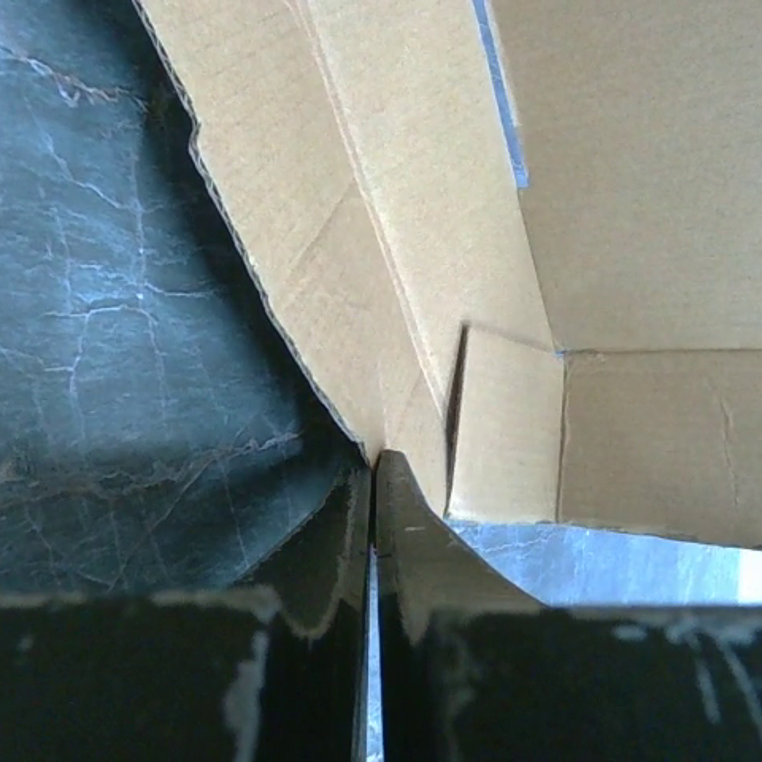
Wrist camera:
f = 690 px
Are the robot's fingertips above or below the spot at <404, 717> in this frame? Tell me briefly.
In the frame, the robot's fingertips are above the spot at <404, 717>.
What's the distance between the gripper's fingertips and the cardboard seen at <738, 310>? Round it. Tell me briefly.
The distance from the fingertips to the cardboard seen at <738, 310> is 0.12 m.
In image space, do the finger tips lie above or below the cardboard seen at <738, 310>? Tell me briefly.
The finger tips appear below the cardboard seen at <738, 310> in the shot.
